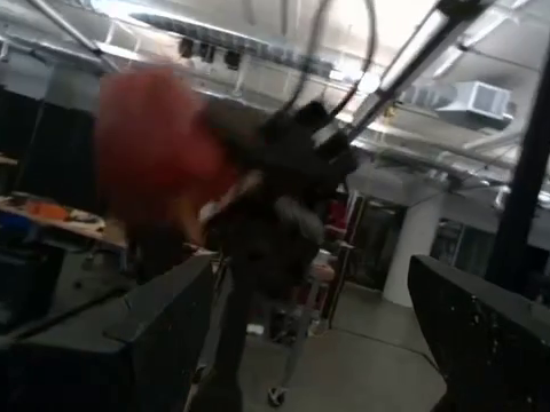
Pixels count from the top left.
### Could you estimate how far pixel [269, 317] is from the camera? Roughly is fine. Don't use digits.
Three hundred thirty centimetres

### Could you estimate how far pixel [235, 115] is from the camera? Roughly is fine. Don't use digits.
Twenty-one centimetres

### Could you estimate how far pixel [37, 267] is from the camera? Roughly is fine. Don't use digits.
Two hundred sixty-seven centimetres

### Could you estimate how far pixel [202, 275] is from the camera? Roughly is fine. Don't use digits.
Nine centimetres

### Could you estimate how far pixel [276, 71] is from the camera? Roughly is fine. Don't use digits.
Four hundred sixty centimetres

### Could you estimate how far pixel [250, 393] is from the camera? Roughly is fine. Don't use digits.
Two hundred sixty-four centimetres

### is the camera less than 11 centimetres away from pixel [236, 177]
No

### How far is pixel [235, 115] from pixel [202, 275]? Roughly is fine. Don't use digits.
Thirteen centimetres

